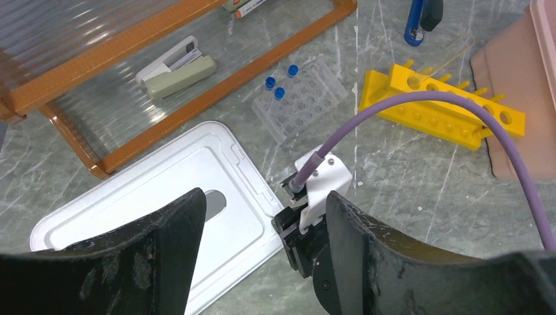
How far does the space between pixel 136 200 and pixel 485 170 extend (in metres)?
0.583

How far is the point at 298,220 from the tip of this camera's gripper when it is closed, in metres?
0.148

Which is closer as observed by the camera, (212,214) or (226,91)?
(212,214)

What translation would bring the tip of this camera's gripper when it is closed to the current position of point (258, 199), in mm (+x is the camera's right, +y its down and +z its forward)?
(-22, 41, 261)

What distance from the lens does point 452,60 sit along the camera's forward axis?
0.542 meters

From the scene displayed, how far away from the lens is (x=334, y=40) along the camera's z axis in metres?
0.501

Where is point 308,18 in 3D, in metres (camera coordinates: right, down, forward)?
(0.055, -0.250, 0.499)

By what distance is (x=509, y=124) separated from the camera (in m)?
0.426

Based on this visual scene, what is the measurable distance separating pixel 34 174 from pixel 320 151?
0.389m

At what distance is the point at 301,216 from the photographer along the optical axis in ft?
0.888

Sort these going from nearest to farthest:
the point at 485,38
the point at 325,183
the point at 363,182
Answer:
the point at 325,183 < the point at 363,182 < the point at 485,38

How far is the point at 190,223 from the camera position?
4.75 inches

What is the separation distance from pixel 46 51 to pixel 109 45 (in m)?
0.212

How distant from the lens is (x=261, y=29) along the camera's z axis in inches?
18.78

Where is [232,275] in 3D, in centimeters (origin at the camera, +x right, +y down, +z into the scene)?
(-6.1, 15.9, 38.6)

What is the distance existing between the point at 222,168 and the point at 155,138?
0.101 meters

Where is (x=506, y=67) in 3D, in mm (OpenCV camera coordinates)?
(383, -154, 467)

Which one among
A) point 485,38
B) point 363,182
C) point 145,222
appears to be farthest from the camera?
point 485,38

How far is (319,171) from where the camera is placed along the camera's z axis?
0.255m

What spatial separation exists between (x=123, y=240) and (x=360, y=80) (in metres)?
0.485

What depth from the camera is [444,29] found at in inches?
21.82

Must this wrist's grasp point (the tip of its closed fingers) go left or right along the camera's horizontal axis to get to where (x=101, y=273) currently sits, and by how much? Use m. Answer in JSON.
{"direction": "left", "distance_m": 0.032}

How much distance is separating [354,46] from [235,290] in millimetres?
447

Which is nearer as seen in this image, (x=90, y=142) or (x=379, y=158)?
(x=90, y=142)

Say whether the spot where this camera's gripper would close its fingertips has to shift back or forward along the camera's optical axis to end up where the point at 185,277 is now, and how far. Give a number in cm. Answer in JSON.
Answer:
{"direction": "back", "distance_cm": 3.3}

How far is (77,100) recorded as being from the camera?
39.9 centimetres
